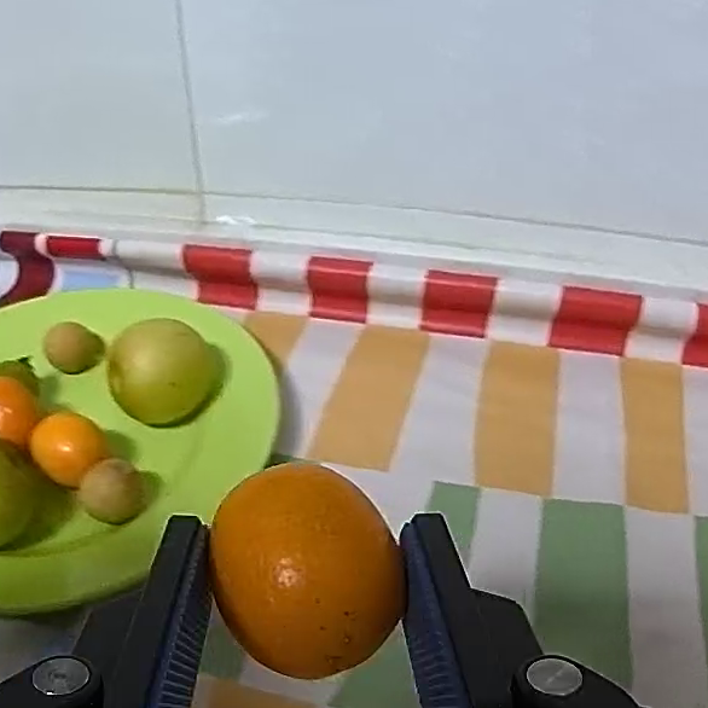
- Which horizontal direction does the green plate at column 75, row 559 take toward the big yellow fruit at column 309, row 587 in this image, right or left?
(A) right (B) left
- A
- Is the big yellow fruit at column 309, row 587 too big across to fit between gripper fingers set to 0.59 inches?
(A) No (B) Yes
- B
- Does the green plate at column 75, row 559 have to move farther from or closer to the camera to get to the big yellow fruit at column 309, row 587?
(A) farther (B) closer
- B
